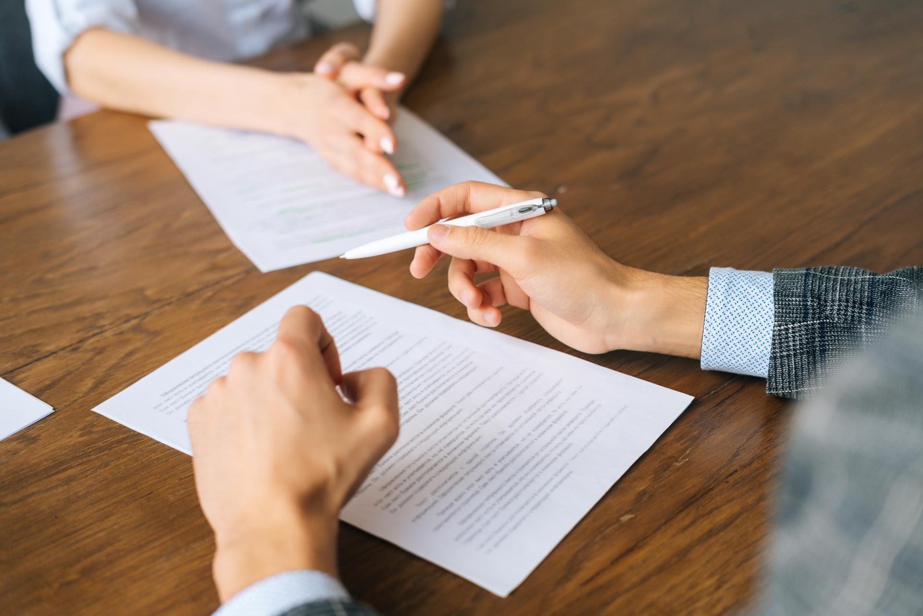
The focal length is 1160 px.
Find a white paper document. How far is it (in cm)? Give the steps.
Location: (454, 429)
Opposite edges: (173, 360), (625, 467)
Apparent span = √((625 - 173)² + (467 - 360)²) = 464 px
Real span ≈ 27.0 cm
Depth = focal length × real span / apparent span = 1160 × 27.0 / 464 = 67.5 cm
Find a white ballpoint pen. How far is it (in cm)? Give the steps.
Location: (469, 220)
Opposite edges: (342, 257), (555, 201)
Apparent span = √((555 - 342)² + (257 - 201)²) = 220 px
Real span ≈ 14.0 cm
Depth = focal length × real span / apparent span = 1160 × 14.0 / 220 = 73.8 cm
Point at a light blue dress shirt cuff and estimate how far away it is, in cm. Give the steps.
Location: (738, 321)
Opposite edges: (736, 372), (740, 271)
Apparent span = √((740 - 736)² + (372 - 271)²) = 101 px
Real span ≈ 6.2 cm
Depth = focal length × real span / apparent span = 1160 × 6.2 / 101 = 71.2 cm
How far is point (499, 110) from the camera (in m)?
1.02
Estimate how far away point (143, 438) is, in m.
0.68
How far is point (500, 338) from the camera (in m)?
0.74
